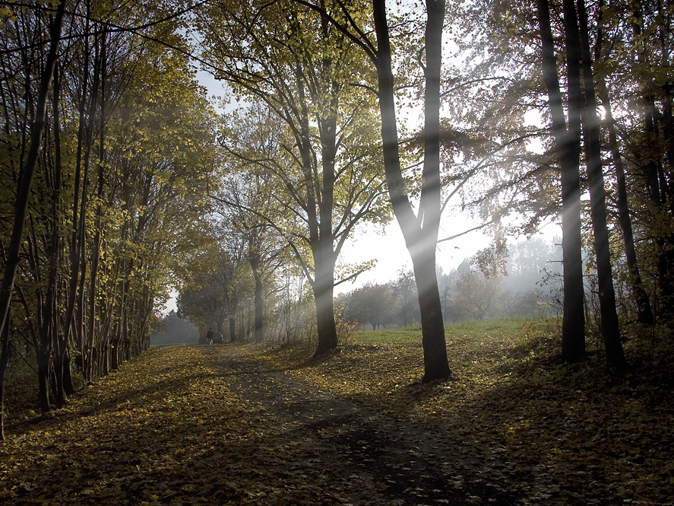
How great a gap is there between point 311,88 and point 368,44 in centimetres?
509

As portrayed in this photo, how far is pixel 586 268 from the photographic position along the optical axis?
8.96 m

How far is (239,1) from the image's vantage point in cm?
1024

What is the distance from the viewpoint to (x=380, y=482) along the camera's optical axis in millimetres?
3630

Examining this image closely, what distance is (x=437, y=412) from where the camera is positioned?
5.98m

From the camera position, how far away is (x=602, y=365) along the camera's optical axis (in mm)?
6580

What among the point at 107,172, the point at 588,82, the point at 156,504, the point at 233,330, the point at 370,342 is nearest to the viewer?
the point at 156,504

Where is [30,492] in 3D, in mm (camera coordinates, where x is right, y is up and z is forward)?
(-2862, -2234, 3859)

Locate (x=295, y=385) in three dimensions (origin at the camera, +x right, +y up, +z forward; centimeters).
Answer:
(-91, -297, 908)

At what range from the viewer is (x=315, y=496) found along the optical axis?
336cm

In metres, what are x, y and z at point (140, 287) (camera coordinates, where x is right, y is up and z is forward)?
(-8.63, -1.50, 17.99)

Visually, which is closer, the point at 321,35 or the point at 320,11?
the point at 320,11

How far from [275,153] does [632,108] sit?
1268cm

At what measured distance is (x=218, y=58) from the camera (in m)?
12.0

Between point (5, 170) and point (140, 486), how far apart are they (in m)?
6.27

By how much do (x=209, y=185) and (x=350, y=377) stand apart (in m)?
9.28

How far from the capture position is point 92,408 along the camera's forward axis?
25.9ft

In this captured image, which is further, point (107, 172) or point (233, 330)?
point (233, 330)

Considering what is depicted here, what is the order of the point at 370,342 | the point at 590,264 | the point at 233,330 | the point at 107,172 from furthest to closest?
1. the point at 233,330
2. the point at 370,342
3. the point at 107,172
4. the point at 590,264

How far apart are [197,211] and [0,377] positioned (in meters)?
12.0

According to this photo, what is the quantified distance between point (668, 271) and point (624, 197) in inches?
75.4

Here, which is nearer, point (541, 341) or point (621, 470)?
point (621, 470)

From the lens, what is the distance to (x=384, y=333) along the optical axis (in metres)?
20.8
